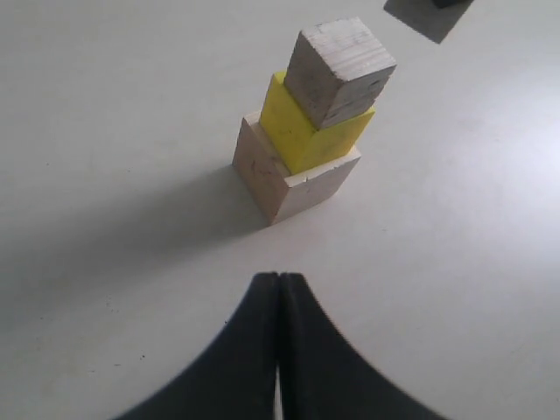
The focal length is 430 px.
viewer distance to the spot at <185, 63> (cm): 49.8
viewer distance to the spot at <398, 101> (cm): 54.1
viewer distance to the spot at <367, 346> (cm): 38.5
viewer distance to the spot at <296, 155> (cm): 34.1
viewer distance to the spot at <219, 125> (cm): 46.6
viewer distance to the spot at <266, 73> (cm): 51.7
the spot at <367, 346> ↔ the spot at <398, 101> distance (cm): 30.2
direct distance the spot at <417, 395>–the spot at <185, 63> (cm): 41.3
